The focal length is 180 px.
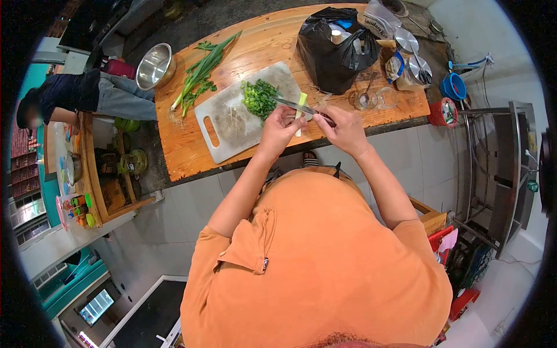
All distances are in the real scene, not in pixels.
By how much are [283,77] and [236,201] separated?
46.6cm

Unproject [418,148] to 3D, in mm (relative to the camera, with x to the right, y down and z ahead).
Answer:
(1211, -223, 1229)

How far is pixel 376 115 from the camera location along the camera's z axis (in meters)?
0.58

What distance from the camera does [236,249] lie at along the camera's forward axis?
0.23 m

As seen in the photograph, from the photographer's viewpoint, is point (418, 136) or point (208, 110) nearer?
point (208, 110)

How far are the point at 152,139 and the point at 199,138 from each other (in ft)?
4.40

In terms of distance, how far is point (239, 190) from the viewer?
0.36 metres

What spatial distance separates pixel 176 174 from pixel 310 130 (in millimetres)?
582

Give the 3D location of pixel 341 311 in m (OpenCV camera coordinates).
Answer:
(0.064, 0.151, 0.143)

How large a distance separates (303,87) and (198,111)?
1.335 feet

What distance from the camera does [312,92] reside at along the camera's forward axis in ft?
1.91

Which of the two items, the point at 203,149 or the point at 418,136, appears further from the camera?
the point at 418,136

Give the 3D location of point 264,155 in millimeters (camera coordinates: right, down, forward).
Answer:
(-38, -38, 365)

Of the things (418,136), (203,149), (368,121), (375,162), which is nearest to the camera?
(375,162)

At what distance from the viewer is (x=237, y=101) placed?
1.968 ft

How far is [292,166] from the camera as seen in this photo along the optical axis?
126.7 centimetres

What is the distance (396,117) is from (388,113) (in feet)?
0.14

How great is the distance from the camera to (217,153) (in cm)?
63.7

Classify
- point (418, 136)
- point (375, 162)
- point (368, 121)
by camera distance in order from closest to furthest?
point (375, 162) → point (368, 121) → point (418, 136)

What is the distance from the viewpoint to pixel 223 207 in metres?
0.37

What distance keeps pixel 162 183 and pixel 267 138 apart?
1.74 meters

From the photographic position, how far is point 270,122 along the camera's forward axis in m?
0.38
